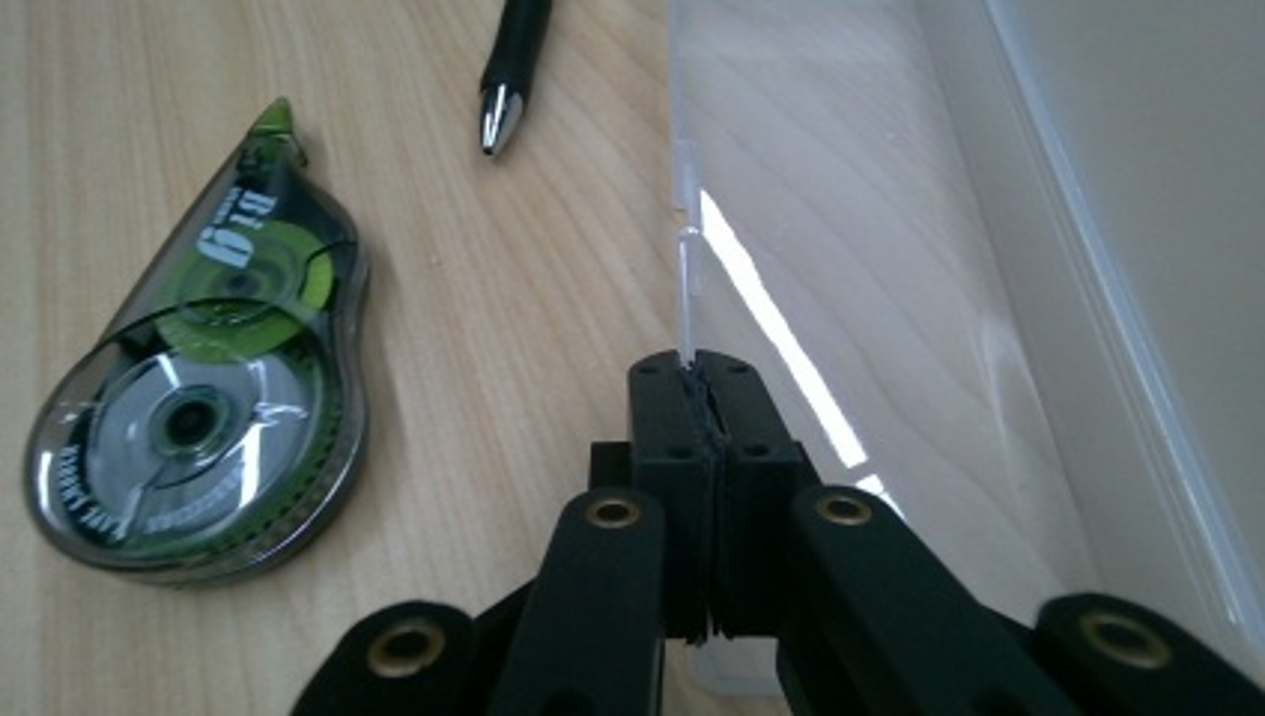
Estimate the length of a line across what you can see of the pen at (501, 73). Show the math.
Physical size: about 1.1 cm
Opposite edges: (483, 69), (529, 80)
Size in pixels = sqrt((529 - 483)^2 + (80 - 69)^2) = 47 px
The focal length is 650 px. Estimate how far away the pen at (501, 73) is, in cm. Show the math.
Depth = focal length * physical size / size in pixels = 650 * 1.1 / 47 = 15.2 cm
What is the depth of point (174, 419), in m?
0.106
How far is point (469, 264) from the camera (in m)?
0.135
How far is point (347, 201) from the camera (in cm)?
14.3
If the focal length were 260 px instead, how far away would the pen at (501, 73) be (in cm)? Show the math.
Depth = focal length * physical size / size in pixels = 260 * 1.1 / 47 = 6.1 cm
